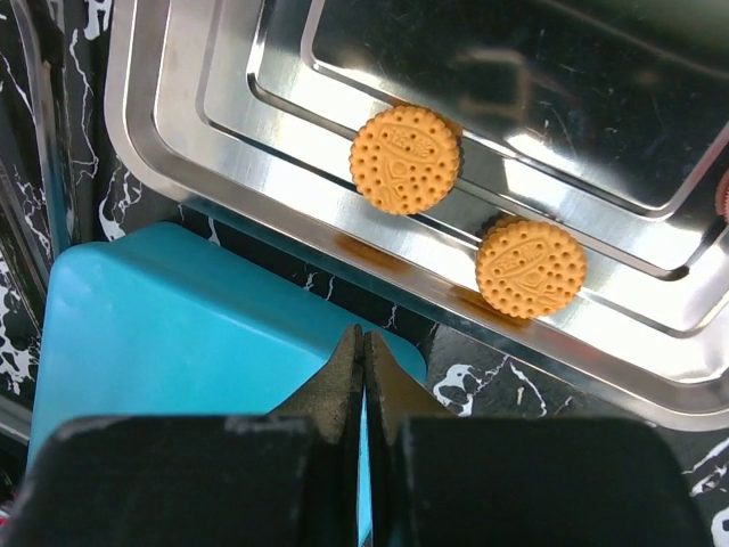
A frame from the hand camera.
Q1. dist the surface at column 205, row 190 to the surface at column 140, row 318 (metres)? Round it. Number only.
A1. 0.07

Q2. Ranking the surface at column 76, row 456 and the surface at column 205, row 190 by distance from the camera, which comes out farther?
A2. surface at column 205, row 190

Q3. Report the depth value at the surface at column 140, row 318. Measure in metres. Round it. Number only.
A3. 0.20

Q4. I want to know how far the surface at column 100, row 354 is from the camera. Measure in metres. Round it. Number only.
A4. 0.21

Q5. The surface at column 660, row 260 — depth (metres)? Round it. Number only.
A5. 0.20

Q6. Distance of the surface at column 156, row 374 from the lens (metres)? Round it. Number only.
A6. 0.21

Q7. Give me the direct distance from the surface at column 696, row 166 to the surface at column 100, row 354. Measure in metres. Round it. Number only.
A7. 0.28

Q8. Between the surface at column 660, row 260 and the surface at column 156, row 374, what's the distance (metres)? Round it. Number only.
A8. 0.24

